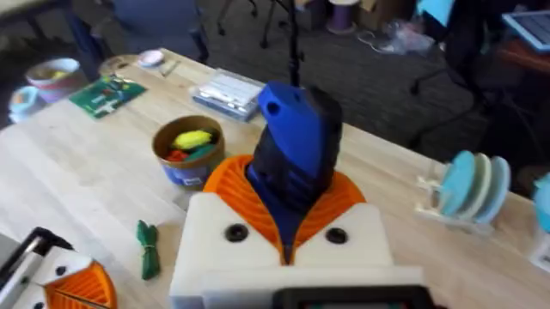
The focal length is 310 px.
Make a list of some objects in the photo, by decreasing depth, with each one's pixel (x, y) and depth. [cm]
black office chair: [264, 44], 291.2 cm
black office chair: [175, 26], 181.0 cm
black office chair: [480, 74], 168.2 cm
white plate: [148, 58], 101.1 cm
plastic bucket: [26, 101], 97.2 cm
plastic bucket: [56, 79], 97.1 cm
green circuit board: [106, 95], 88.1 cm
yellow toy: [189, 140], 62.7 cm
plastic bucket: [193, 174], 60.3 cm
blue plate: [456, 184], 54.4 cm
white plate: [478, 192], 49.1 cm
blue plate: [500, 184], 48.3 cm

